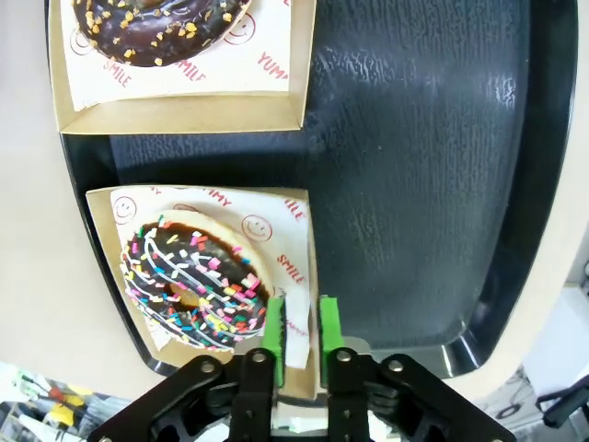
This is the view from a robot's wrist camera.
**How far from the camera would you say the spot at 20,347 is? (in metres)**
0.30 m or so.

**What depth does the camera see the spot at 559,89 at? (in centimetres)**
Depth: 13 cm.

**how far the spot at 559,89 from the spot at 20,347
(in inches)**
Somewhere around 23 in.

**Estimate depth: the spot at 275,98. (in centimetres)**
It's about 15 cm away.

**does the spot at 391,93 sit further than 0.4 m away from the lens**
no

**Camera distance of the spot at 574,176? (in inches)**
Close to 7 in.

